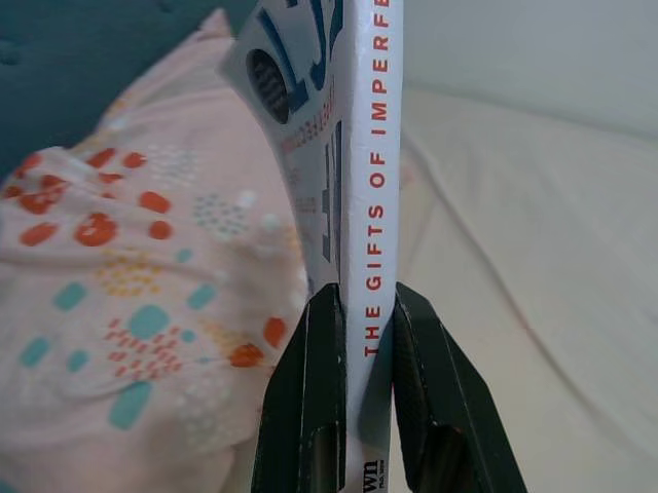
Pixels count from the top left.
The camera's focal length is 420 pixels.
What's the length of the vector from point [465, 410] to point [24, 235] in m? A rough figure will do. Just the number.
0.41
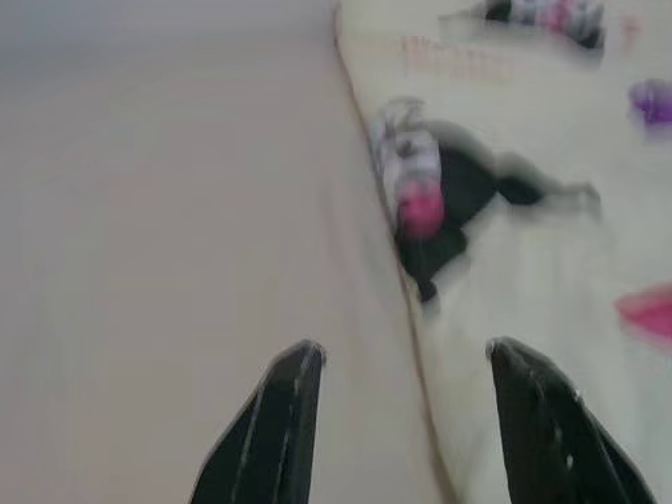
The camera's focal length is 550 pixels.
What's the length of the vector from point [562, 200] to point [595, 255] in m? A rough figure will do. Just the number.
0.06
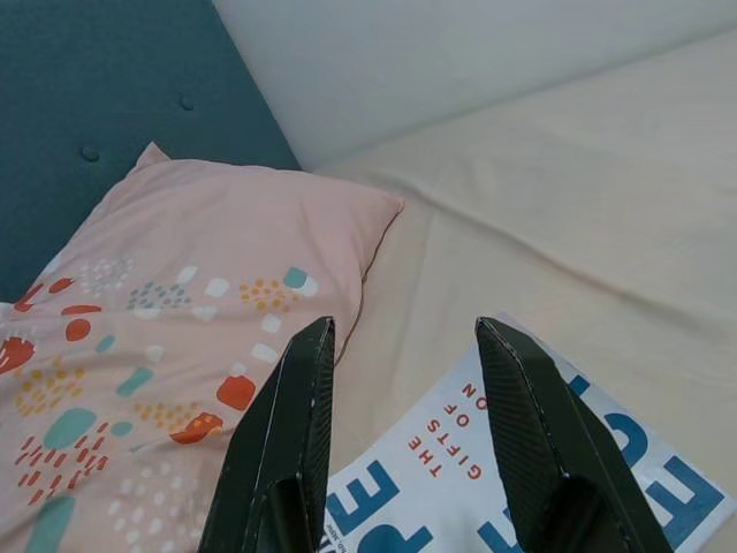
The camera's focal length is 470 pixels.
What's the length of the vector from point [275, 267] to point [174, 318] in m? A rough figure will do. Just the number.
0.11
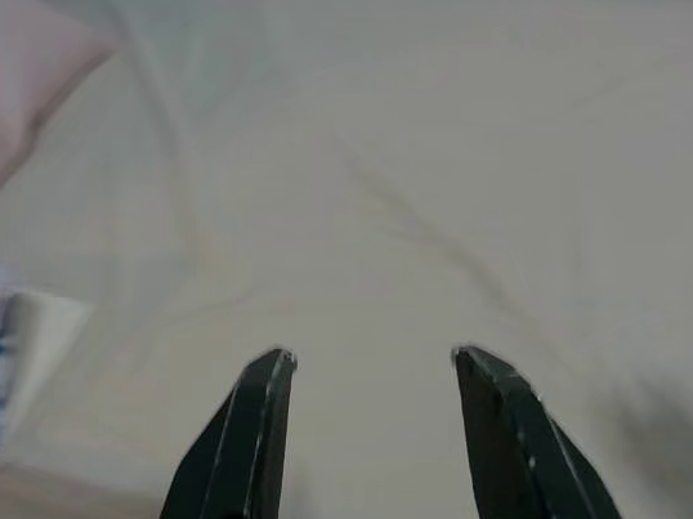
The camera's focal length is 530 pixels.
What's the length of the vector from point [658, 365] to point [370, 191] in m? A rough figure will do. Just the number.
0.30
